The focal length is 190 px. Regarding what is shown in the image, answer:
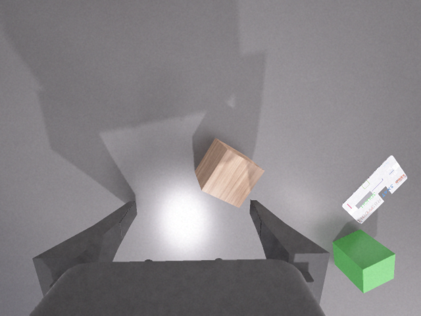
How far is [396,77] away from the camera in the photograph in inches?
8.06

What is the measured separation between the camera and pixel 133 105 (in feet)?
0.52

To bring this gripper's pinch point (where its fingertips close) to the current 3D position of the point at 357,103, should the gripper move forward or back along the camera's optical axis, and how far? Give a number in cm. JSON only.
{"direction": "forward", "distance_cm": 2.0}

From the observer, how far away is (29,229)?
17.3 cm

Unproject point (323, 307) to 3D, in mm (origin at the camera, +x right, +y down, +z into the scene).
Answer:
(183, 242, 315)

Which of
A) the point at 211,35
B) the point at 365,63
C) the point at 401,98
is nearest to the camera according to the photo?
the point at 211,35

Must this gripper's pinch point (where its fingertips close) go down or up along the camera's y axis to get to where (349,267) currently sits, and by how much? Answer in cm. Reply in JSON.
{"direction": "down", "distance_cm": 9.4}

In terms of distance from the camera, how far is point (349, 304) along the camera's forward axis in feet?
1.08

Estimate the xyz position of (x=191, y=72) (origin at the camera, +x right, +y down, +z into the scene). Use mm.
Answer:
(-16, -71, 160)

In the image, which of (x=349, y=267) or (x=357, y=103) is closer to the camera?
(x=357, y=103)

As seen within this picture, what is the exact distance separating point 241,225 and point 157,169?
11.6 centimetres

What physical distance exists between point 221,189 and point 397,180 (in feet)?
0.83

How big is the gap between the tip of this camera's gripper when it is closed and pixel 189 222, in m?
0.03

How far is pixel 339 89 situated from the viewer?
7.68 inches

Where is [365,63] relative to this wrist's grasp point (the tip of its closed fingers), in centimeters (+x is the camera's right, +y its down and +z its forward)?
(16.9, -14.0, 0.8)

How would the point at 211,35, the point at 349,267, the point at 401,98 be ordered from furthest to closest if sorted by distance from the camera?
the point at 349,267, the point at 401,98, the point at 211,35

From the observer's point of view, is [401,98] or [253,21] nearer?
[253,21]

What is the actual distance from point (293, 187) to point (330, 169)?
5.0 centimetres

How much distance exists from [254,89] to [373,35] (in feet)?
0.42

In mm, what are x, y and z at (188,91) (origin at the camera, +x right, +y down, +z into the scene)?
(-19, -56, 165)

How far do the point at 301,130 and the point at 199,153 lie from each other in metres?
0.11

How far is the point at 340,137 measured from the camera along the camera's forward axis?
214mm

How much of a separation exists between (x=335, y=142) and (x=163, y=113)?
18.6 centimetres

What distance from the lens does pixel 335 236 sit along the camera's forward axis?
0.27 meters

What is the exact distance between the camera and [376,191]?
9.96 inches

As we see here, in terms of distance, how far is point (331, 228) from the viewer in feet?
0.85

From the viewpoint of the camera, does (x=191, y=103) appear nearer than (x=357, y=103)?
Yes
